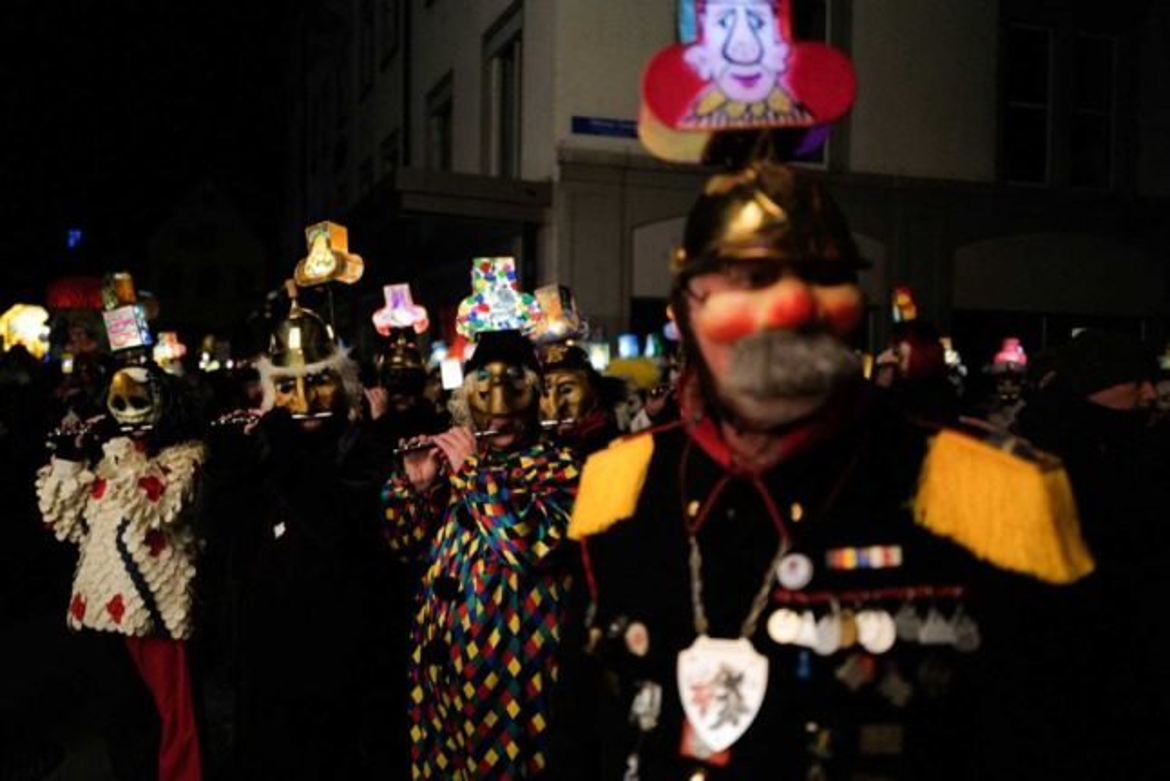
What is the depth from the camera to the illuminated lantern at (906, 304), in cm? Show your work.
Edge pixels: (903, 285), (903, 322)
Real size across the line of sight ≈ 28.3 cm
Apparent size = 322 - 285 = 37 px
Focal length ≈ 1060 px
Distance from the camera = focal length * real size / apparent size = 1060 * 28.3 / 37 = 810.8 cm
